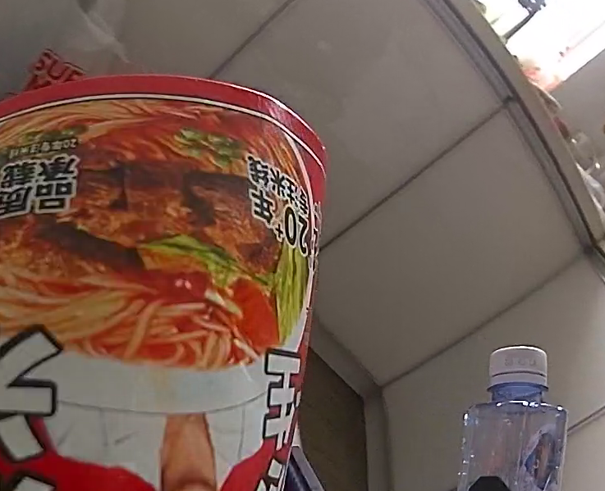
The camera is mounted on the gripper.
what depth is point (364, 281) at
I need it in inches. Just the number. 44.9
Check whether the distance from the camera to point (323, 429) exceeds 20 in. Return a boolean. true
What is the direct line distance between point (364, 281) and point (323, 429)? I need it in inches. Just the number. 13.5
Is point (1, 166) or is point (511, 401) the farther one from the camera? point (511, 401)
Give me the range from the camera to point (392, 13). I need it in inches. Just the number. 34.4
